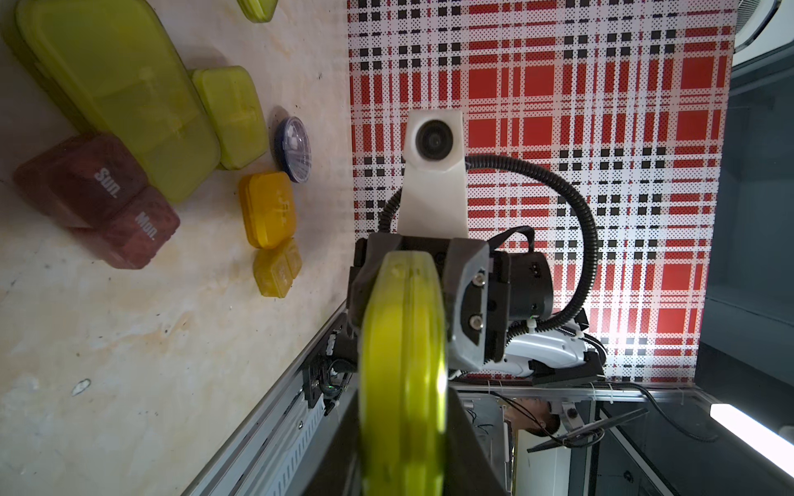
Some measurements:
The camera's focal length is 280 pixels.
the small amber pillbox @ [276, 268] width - 57 mm.
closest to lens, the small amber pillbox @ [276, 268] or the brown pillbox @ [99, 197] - The brown pillbox.
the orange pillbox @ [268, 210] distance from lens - 277 mm.
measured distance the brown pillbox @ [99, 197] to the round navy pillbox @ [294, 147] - 231 mm.
